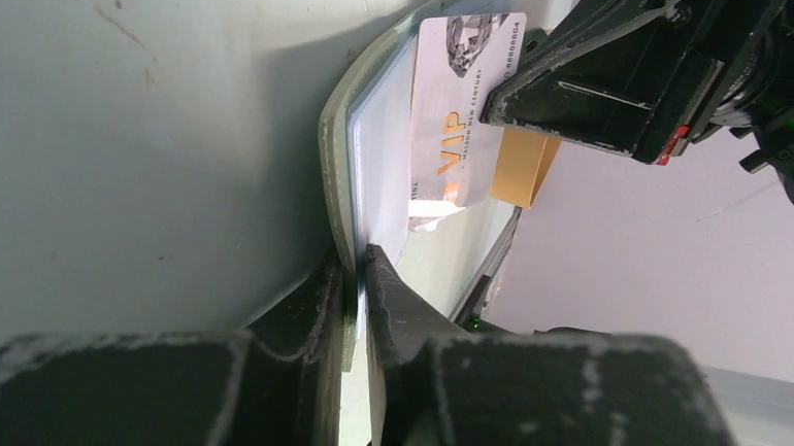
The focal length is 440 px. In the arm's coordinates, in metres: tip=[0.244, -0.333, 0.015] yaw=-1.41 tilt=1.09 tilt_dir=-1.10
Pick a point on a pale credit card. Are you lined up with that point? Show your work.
Pale credit card: pixel (470, 43)
Where the gripper would land, going straight down: (333, 245)
Offset right in the picture ≈ 0.067 m
Offset up in the picture ≈ 0.054 m
Picture right, in the arm's axes = (cos(yaw), sin(yaw)) = (cos(-1.41), sin(-1.41)) = (0.160, -0.987)
Picture up, in the arm's axes = (-sin(yaw), cos(yaw)) = (0.987, 0.160)
Move = offset right × picture right + offset up × picture up = 0.067 × (0.160, -0.987) + 0.054 × (0.987, 0.160) = (0.064, -0.057) m
New position = tip + move = (0.244, -0.333) + (0.064, -0.057) = (0.308, -0.390) m
Length of the move = √(0.064² + (-0.057)²) = 0.086 m
Lined up (within 0.02 m)? 0.086 ≥ 0.02, so no
